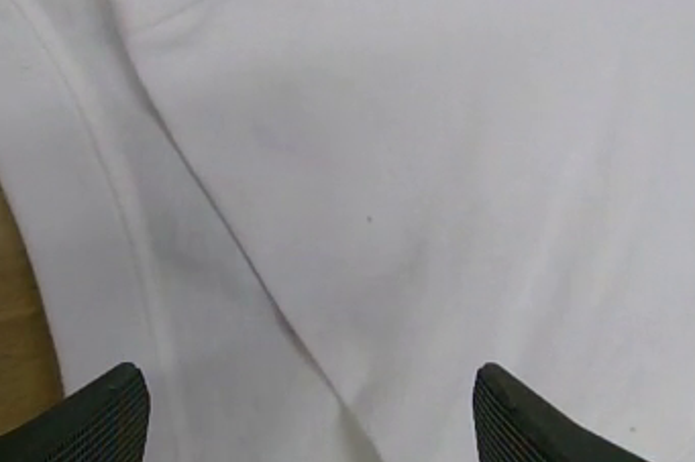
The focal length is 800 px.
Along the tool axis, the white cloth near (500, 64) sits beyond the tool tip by 116 millimetres.
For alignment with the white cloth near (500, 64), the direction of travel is right.
